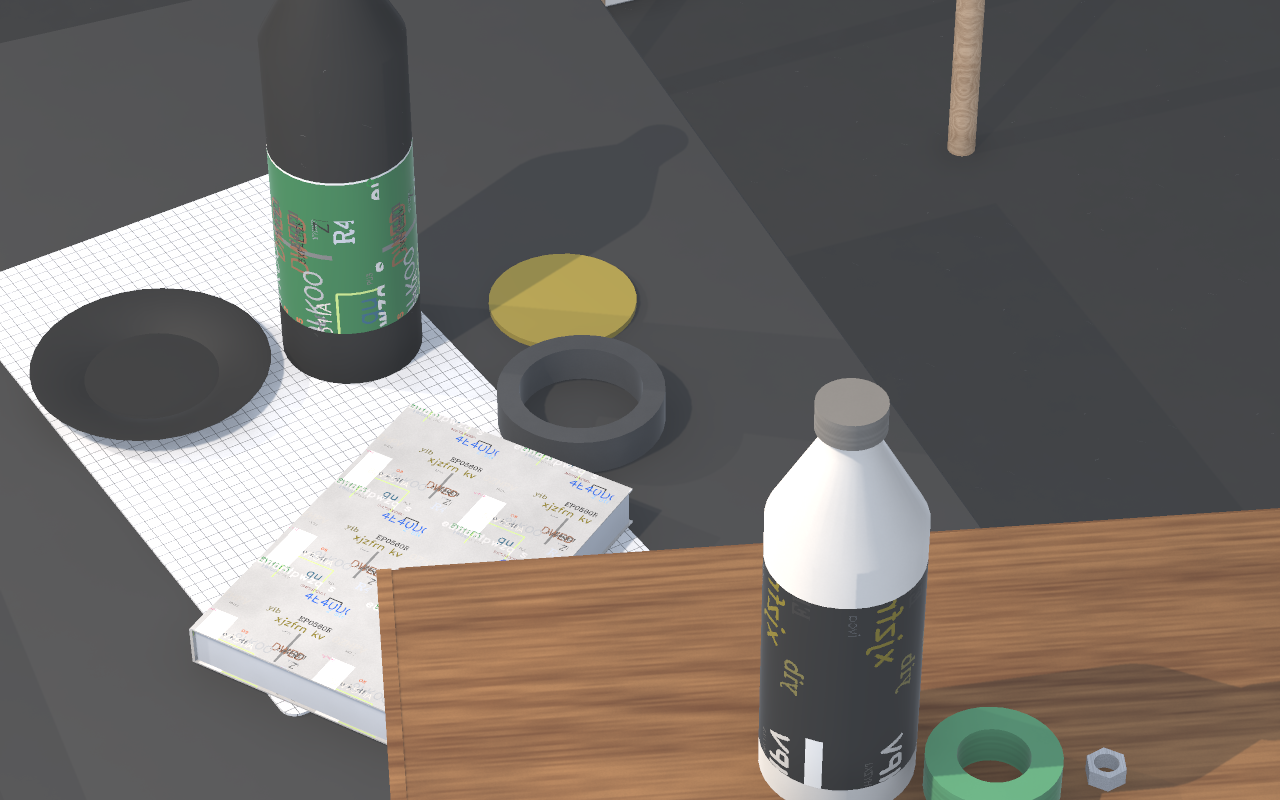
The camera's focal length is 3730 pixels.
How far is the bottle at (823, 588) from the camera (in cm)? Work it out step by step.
Real span ≈ 6.7 cm
Endpoints: (762, 587), (925, 592)
Span in the image = √((925 - 762)² + (592 - 587)²) = 163 px
Depth = focal length × real span / span in the image = 3730 × 6.7 / 163 = 153.3 cm
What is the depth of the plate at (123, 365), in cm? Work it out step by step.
Real span ≈ 14.9 cm
Endpoints: (30, 372), (270, 356)
Span in the image = √((270 - 30)² + (372 - 356)²) = 241 px
Depth = focal length × real span / span in the image = 3730 × 14.9 / 241 = 230.6 cm
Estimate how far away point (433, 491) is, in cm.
220.1
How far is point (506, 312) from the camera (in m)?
2.369
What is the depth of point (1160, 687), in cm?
164.9
